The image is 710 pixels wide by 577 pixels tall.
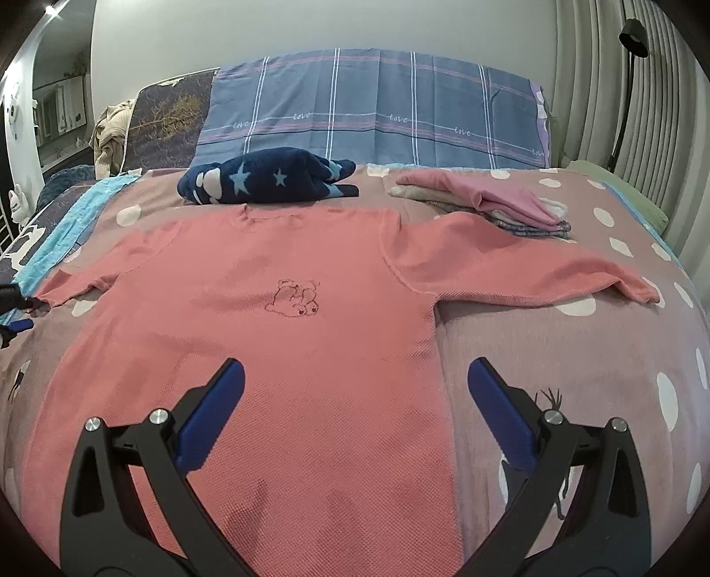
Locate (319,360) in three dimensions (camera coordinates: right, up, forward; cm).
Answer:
(-2.6, -5.8, 19.3)

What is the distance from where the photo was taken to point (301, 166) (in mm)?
371

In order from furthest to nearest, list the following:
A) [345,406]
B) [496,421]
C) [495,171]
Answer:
[495,171]
[345,406]
[496,421]

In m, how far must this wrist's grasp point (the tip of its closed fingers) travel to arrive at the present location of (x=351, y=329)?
0.09

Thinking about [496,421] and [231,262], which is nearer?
[496,421]

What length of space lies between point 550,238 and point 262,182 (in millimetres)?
462

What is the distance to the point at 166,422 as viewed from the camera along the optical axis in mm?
60

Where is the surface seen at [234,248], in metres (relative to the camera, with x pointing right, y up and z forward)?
(-0.147, 0.039, 0.305)

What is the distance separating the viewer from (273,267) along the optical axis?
28.1 centimetres

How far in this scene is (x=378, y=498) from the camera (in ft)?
0.37

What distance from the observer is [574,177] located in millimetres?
600

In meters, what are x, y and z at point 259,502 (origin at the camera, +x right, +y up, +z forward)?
(-0.054, -0.124, 0.107)

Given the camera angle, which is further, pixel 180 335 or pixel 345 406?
pixel 180 335

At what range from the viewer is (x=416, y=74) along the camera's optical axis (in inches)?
32.74

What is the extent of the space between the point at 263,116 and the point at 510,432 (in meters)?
1.12

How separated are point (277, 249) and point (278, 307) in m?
0.10

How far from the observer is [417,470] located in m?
0.12

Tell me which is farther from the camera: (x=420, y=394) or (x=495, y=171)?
(x=495, y=171)

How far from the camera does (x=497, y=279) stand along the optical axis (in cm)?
25.9

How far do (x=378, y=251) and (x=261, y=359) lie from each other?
0.557 feet

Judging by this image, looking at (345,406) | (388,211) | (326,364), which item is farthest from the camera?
(388,211)

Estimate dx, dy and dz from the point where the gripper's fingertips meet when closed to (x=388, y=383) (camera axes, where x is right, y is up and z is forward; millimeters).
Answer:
(21, -34, 46)

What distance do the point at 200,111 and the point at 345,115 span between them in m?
0.63

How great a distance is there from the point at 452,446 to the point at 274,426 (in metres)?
0.11

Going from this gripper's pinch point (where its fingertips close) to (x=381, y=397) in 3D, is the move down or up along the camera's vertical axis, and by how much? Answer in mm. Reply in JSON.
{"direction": "down", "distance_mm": 40}

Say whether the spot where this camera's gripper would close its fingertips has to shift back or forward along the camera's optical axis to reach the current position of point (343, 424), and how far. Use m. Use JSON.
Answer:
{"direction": "forward", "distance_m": 0.023}

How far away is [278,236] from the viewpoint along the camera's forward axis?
1.071 feet
